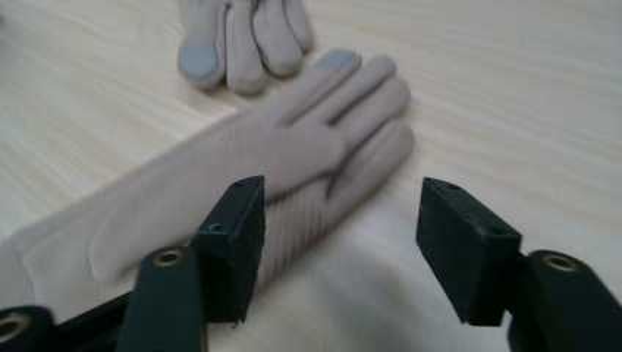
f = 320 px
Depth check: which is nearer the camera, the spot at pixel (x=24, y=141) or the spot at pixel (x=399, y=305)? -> spot at pixel (x=399, y=305)
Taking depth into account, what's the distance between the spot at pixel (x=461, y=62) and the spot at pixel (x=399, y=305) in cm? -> 15.0
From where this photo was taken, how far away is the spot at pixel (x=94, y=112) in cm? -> 18.3
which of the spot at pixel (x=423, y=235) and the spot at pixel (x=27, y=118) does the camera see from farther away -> spot at pixel (x=27, y=118)
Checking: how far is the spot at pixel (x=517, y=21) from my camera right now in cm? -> 20.9
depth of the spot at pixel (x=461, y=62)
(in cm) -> 19.2
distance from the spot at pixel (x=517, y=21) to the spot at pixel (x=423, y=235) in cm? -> 19.4
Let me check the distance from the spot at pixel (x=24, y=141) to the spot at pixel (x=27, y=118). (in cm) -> 1.9
